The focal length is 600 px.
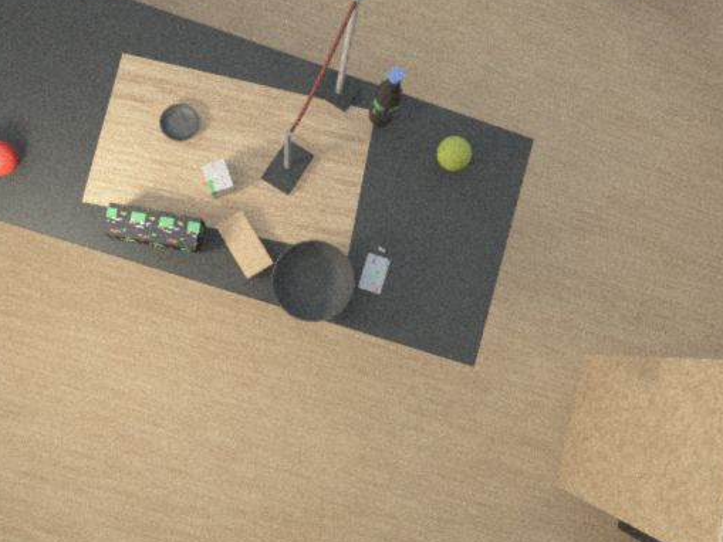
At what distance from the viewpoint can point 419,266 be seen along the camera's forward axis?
142.7 cm

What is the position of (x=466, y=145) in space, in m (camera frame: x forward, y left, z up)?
(1.403, -0.250, 0.299)

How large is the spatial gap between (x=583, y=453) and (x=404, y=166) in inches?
45.18

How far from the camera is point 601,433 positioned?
6.100ft

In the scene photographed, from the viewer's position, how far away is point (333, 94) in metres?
1.43

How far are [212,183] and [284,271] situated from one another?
0.25 m

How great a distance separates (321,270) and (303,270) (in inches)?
1.69

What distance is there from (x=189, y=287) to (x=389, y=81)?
3.488 feet

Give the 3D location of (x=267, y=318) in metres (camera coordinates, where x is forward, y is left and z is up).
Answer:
(1.995, 0.312, -0.158)

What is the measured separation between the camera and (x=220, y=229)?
135.5cm

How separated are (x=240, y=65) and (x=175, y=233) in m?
0.45

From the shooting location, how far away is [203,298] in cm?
197.8

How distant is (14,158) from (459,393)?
4.843 ft

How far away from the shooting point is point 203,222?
1342 mm

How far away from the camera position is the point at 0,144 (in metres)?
1.29

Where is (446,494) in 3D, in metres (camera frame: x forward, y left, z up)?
(1.998, -0.284, -0.743)

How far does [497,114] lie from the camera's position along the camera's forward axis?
2.18 metres

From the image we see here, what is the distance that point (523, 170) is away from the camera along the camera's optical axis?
4.882 ft
